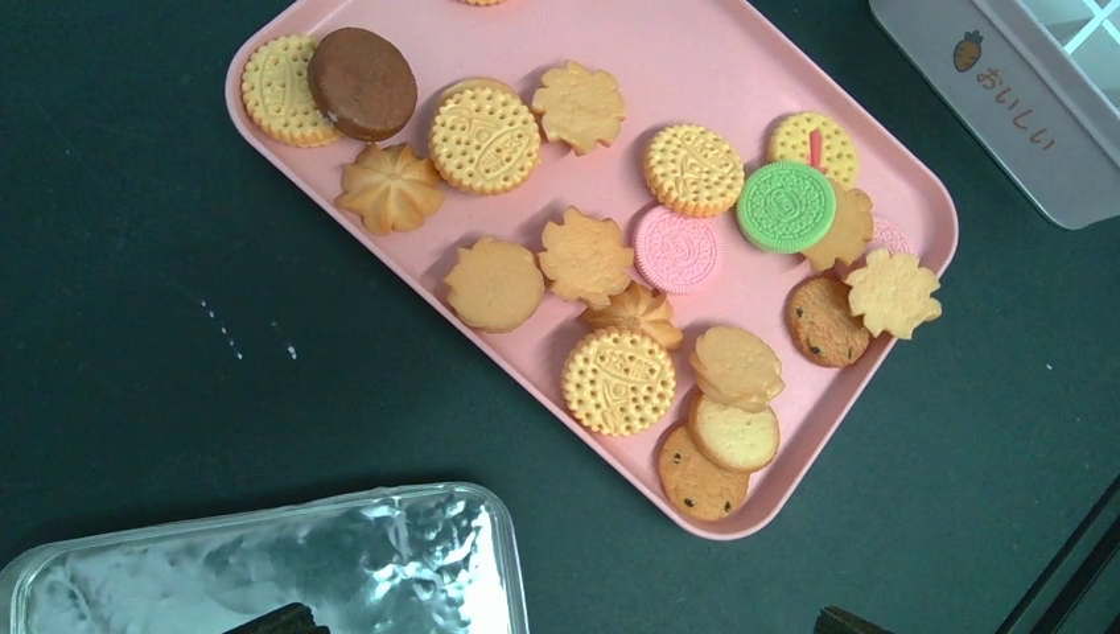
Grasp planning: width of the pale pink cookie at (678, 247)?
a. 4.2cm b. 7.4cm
a. 4.2cm
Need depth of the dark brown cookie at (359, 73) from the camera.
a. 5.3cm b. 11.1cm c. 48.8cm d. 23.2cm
d. 23.2cm
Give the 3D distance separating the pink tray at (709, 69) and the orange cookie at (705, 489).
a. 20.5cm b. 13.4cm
a. 20.5cm
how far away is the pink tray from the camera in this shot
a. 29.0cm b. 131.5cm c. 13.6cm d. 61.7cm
a. 29.0cm
